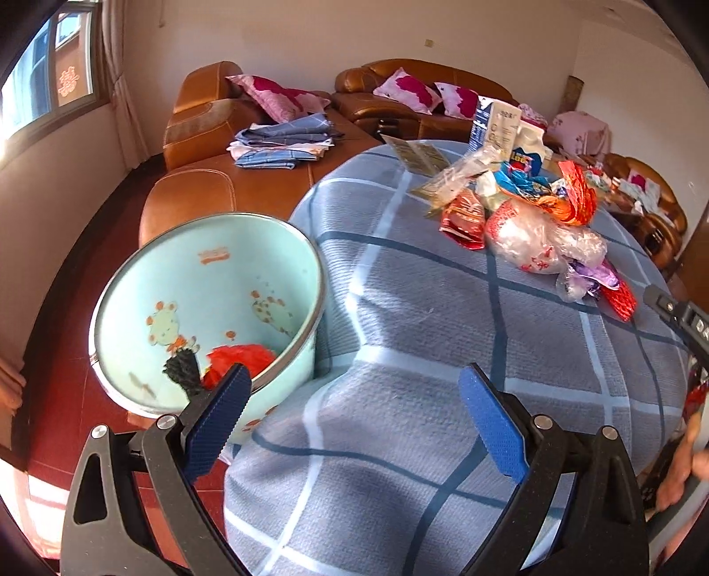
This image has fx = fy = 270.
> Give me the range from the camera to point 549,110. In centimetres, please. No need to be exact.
I'd estimate 237 cm.
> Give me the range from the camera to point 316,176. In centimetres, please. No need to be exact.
I'd estimate 82 cm.
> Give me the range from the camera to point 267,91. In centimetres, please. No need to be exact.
I'd estimate 108 cm.
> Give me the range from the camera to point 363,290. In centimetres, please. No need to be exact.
I'd estimate 18 cm.
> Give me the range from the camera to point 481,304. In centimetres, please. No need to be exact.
I'd estimate 18 cm.
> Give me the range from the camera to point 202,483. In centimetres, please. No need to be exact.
I'd estimate 50 cm.
